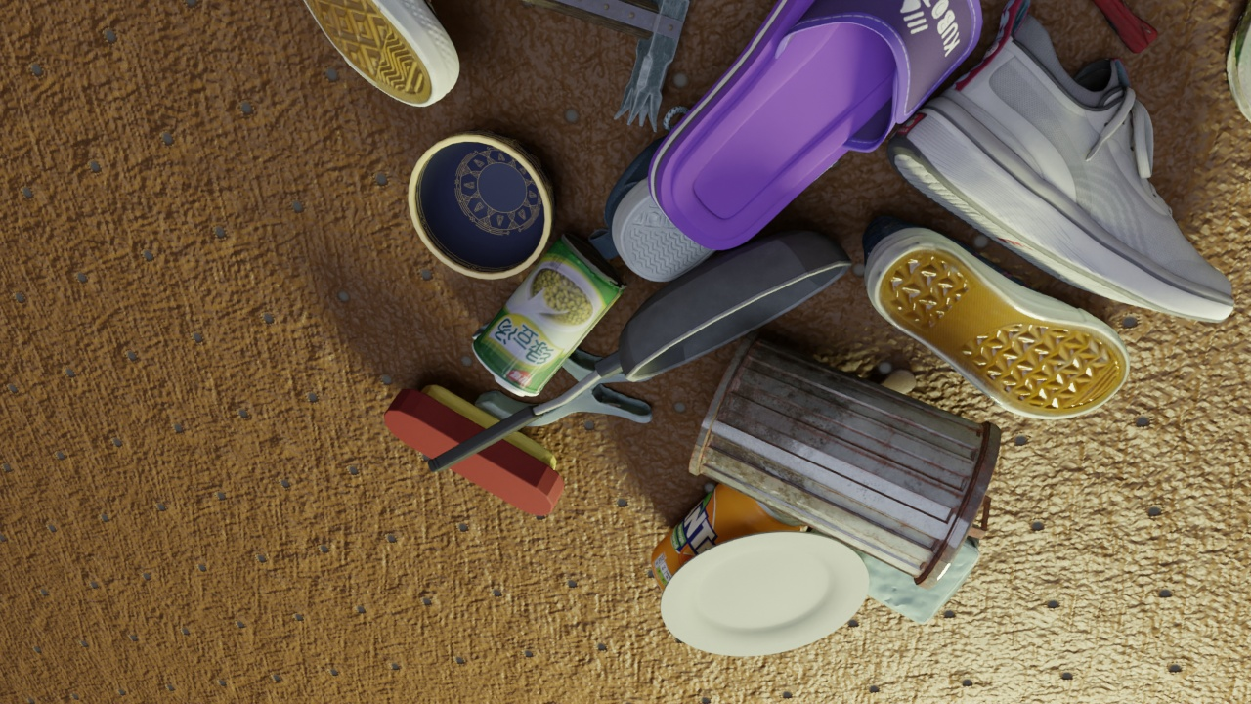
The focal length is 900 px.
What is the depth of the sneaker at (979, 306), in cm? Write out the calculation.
Edge pixels: (862, 238), (1125, 380)
True size parallel to the image plane: about 21.7 cm
Size in the image = sqrt((1125 - 862)^2 + (380 - 238)^2) = 299 px
Distance from the camera = focal length * true size / size in the image = 900 * 21.7 / 299 = 65.3 cm
